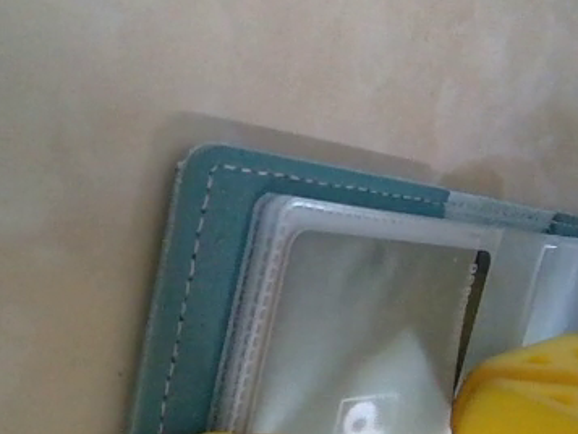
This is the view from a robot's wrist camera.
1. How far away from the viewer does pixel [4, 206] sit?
7.1 centimeters
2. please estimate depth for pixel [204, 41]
8.5 centimeters
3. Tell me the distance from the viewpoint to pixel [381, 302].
11.0 centimeters
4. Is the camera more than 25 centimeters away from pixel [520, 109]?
no
